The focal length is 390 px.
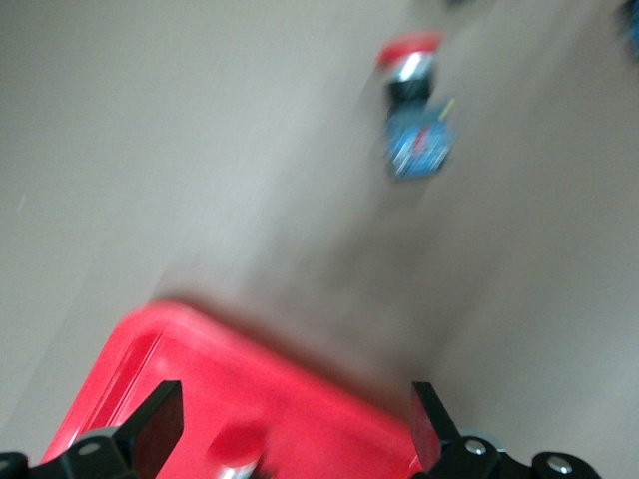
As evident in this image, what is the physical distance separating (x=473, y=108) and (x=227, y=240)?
0.192 m

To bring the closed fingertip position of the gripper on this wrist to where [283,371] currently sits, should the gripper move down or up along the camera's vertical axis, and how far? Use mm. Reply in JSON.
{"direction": "down", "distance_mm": 22}

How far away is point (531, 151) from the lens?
10.48 inches

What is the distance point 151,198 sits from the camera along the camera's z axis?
0.861 feet

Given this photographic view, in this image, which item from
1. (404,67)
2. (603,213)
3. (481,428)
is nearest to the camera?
(404,67)

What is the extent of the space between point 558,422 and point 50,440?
383mm

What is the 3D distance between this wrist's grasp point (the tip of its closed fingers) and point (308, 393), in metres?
0.100

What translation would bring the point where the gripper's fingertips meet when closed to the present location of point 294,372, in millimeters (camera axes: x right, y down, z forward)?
(-9, 24, 93)

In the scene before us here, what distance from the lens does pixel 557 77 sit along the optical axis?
0.854 ft

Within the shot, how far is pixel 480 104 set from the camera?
0.857 feet

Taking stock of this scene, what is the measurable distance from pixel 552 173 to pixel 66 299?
35.3 cm

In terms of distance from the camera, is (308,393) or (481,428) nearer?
(308,393)

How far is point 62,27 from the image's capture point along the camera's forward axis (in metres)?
0.246

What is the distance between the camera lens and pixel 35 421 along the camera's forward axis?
28.2 centimetres

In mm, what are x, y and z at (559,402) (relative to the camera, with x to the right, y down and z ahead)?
(181, 121, 293)

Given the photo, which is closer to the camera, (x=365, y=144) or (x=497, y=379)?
(x=365, y=144)

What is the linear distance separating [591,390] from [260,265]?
10.53 inches

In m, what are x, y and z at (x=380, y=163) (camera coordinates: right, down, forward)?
(0.040, -0.055, 0.265)

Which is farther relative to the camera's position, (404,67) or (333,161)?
(333,161)

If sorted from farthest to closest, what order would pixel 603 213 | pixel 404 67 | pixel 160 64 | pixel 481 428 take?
pixel 481 428
pixel 603 213
pixel 160 64
pixel 404 67

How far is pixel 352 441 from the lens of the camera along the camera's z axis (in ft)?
0.951

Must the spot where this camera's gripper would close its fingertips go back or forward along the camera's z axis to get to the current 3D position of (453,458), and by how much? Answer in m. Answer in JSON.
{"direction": "back", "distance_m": 0.064}

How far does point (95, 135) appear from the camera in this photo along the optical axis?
0.256m

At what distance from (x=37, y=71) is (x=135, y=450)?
10.05 inches

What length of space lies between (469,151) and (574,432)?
0.232 meters

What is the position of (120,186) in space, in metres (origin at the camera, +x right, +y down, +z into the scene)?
(-0.137, -0.039, 0.261)

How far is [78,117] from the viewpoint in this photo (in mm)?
254
